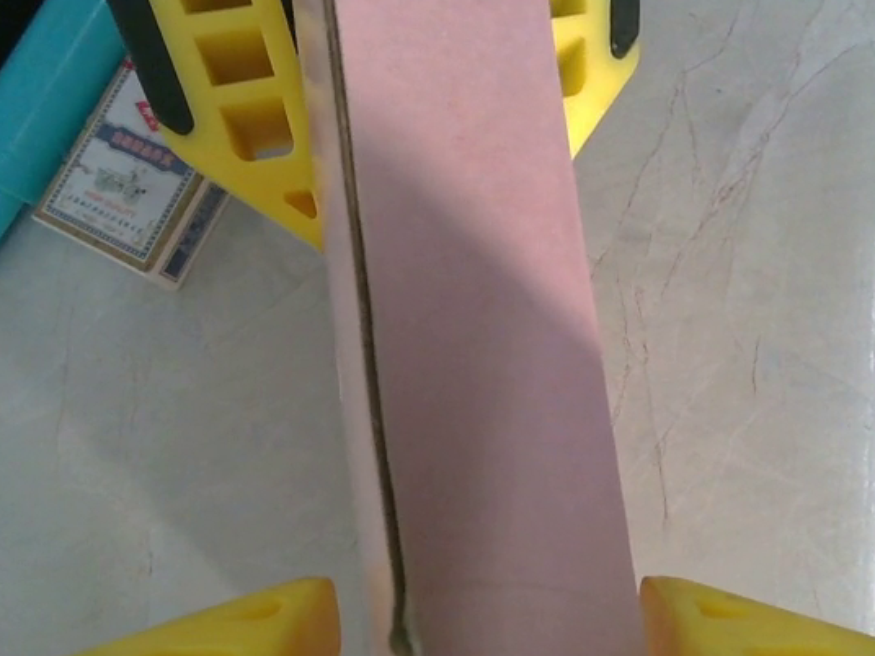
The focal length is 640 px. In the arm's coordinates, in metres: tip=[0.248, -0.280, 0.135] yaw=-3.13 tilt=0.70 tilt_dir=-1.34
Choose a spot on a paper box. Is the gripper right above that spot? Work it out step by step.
Paper box: at (474, 387)
Going straight down, the gripper lands at: (487, 615)
Offset right in the image ≈ 0.003 m
Offset up in the image ≈ 0.029 m
Image right, in the arm's axes = (cos(yaw), sin(yaw)) = (cos(-3.13), sin(-3.13)) = (-1.000, -0.012)
Image up, in the arm's axes = (-sin(yaw), cos(yaw)) = (0.012, -1.000)
Move = offset right × image right + offset up × image up = 0.003 × (-1.000, -0.012) + 0.029 × (0.012, -1.000) = (-0.003, -0.029) m
Goal = tip + move = (0.248, -0.280) + (-0.003, -0.029) = (0.245, -0.309) m
Length of the move = √((-0.003)² + (-0.029)²) = 0.029 m
Lined up (within 0.02 m)? 0.029 ≥ 0.02, so no
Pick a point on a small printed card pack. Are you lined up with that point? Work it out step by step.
Small printed card pack: at (124, 173)
Going straight down, the gripper lands at: (487, 615)
Offset right in the image ≈ -0.150 m
Offset up in the image ≈ 0.141 m
Image right, in the arm's axes = (cos(yaw), sin(yaw)) = (cos(-3.13), sin(-3.13)) = (-1.000, -0.012)
Image up, in the arm's axes = (-sin(yaw), cos(yaw)) = (0.012, -1.000)
Move = offset right × image right + offset up × image up = -0.150 × (-1.000, -0.012) + 0.141 × (0.012, -1.000) = (0.152, -0.139) m
Goal = tip + move = (0.248, -0.280) + (0.152, -0.139) = (0.400, -0.419) m
Length of the move = √(0.152² + (-0.139)²) = 0.206 m
Lined up (within 0.02 m)? 0.206 ≥ 0.02, so no
